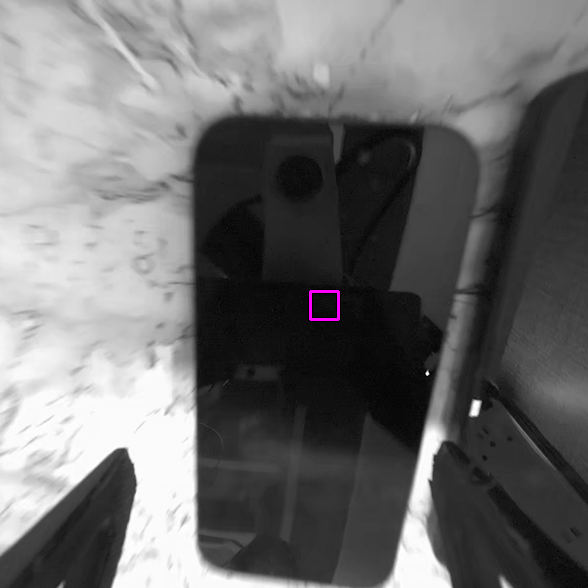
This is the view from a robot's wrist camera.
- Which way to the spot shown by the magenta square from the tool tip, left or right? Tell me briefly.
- Right.
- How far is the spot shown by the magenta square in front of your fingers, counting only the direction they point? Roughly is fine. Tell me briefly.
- Roughly 2 centimeters.
